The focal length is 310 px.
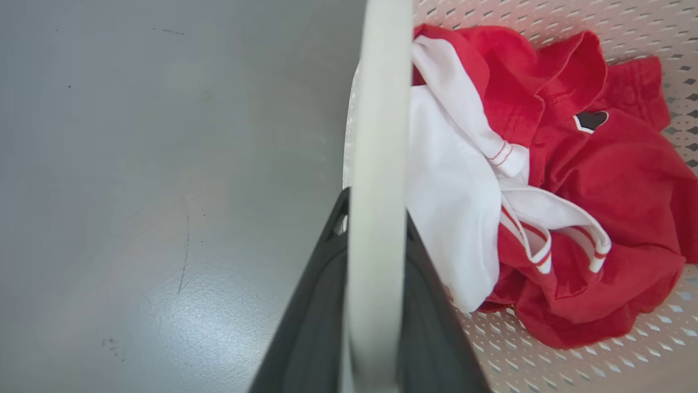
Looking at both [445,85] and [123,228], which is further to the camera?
[123,228]

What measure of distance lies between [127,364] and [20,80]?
189 mm

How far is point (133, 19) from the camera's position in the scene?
0.175 meters

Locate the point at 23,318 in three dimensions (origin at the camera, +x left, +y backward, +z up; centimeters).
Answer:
(20.5, -19.0, -7.7)

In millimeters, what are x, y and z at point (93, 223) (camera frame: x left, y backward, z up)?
(159, -191, -17)

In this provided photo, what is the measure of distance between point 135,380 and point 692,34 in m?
0.413

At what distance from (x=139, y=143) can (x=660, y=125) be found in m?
0.340

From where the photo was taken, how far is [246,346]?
8.96 inches

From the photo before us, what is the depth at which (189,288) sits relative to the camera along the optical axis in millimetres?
213

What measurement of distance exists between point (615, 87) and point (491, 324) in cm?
17.8

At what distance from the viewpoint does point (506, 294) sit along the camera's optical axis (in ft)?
0.585

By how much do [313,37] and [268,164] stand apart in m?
0.091

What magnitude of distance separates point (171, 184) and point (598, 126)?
10.90 inches

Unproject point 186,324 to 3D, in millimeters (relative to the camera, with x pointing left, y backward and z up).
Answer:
(112, -216, -88)

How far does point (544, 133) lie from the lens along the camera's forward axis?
7.25 inches

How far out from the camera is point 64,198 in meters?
0.185

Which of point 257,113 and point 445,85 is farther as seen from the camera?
point 257,113

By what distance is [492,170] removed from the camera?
15.0 centimetres

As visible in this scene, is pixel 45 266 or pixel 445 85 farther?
pixel 45 266

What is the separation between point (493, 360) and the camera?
6.98 inches

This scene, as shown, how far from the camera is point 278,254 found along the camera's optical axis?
8.78 inches
